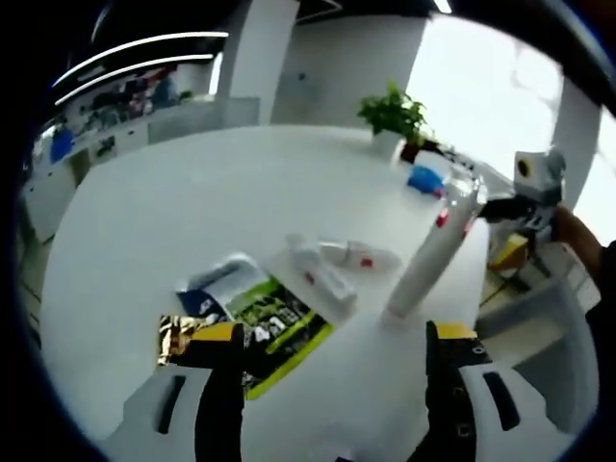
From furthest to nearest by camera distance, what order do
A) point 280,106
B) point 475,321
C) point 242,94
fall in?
point 280,106, point 242,94, point 475,321

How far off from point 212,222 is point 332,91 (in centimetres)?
278.6

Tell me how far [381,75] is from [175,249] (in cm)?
268.4

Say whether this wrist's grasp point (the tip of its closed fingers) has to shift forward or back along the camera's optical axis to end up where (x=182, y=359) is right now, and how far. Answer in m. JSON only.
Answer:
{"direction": "back", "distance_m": 0.066}

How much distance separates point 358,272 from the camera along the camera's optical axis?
281 mm

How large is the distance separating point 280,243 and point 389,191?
1.237 ft

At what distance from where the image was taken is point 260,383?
0.470ft

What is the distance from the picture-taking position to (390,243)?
0.351 m

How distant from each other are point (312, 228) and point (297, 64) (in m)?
3.224

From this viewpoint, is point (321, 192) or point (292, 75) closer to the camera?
point (321, 192)

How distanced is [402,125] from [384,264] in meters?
0.783

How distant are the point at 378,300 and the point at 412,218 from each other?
0.273m

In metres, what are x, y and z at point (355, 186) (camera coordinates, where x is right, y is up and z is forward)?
(0.072, 0.131, 0.513)

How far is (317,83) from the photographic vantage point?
229.6 centimetres

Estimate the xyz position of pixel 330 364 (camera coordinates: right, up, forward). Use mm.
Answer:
(3, -125, 174)

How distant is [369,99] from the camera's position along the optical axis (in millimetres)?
848

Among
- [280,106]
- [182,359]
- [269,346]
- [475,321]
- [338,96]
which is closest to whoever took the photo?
[182,359]

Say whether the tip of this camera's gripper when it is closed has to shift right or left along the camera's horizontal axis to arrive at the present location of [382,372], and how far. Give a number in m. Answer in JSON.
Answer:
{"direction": "right", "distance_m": 0.059}

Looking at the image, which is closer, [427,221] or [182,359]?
[182,359]

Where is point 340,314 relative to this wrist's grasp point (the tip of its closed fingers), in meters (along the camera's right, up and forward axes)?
(0.017, -0.038, 0.098)

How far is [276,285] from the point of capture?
234 mm

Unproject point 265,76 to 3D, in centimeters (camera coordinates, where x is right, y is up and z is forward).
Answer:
(-79.5, 203.7, 191.5)

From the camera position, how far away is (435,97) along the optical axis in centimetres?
162.3

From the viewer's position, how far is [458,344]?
0.074 m

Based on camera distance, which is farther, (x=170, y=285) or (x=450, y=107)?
(x=450, y=107)

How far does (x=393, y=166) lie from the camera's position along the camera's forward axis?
791 millimetres

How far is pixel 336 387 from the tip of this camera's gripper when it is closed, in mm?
97
